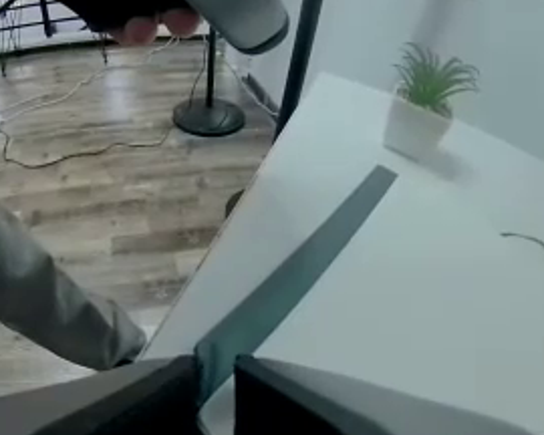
The surface at <53, 178> is how far from the surface at <21, 43>?
Answer: The distance is about 193.8 centimetres.
Can you tell how far the surface at <21, 43> is from the camera?
Answer: Roughly 186.3 centimetres.
What's the distance from my viewpoint to the surface at <335, 27>?
Answer: 112.3 centimetres.
